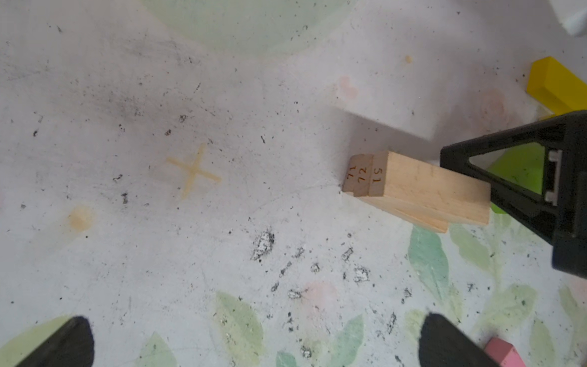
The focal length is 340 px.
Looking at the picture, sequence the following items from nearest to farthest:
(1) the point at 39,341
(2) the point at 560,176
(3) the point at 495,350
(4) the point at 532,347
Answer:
1. (1) the point at 39,341
2. (2) the point at 560,176
3. (3) the point at 495,350
4. (4) the point at 532,347

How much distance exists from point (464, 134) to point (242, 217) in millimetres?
187

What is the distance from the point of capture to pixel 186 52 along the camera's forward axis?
19.4 centimetres

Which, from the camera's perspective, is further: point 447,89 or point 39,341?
point 447,89

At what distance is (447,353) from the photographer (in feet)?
0.306

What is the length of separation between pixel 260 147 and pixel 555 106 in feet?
0.866

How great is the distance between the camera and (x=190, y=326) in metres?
0.191

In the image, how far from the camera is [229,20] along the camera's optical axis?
206mm

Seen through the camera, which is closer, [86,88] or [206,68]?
[86,88]

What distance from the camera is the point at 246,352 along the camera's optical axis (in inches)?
7.98

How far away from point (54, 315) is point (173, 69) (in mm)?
137

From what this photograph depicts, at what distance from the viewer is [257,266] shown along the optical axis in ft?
0.679

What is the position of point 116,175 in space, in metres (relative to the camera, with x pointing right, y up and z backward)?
(-0.098, 0.004, -0.177)

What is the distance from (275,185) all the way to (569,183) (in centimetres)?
15.2

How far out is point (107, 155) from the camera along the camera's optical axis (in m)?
0.176

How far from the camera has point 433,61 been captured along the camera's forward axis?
0.269 meters

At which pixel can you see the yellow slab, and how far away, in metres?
[562,92], 0.301 metres

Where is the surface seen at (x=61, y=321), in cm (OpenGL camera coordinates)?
(-11.7, -6.4, -16.6)
